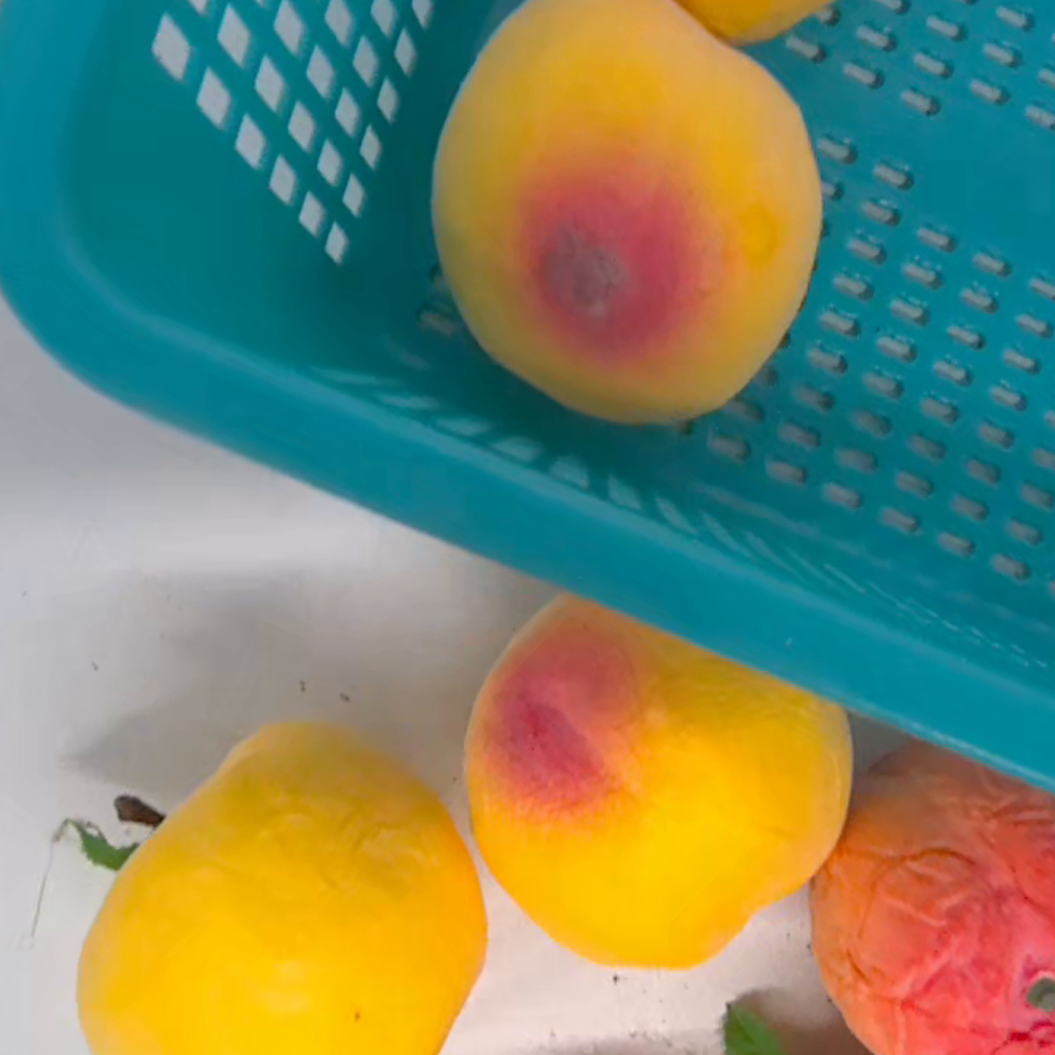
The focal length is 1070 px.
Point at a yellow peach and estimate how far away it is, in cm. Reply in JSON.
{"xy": [658, 773], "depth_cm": 18.7}
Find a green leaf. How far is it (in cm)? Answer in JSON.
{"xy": [754, 1046], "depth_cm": 25.8}
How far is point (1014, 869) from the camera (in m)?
0.20
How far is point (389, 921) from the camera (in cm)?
19.2
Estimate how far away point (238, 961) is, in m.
0.18
